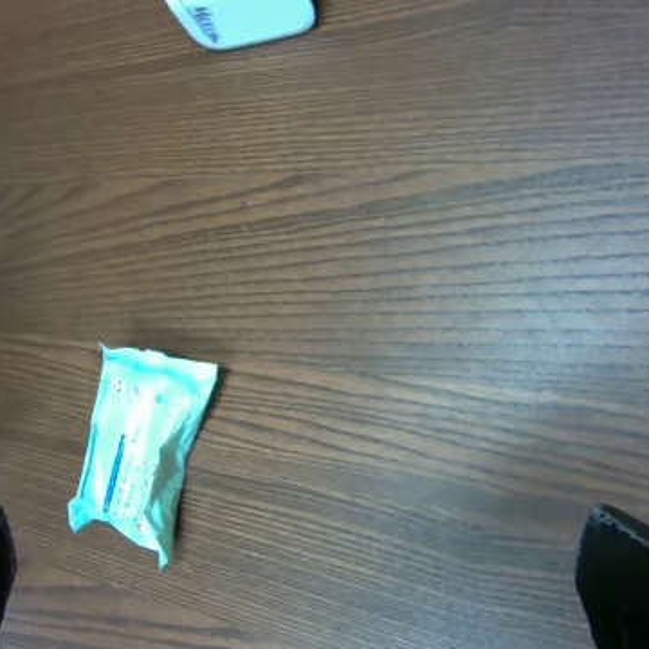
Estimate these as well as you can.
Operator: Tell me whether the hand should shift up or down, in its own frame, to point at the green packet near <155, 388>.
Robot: Down
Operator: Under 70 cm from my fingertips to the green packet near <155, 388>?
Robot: Yes
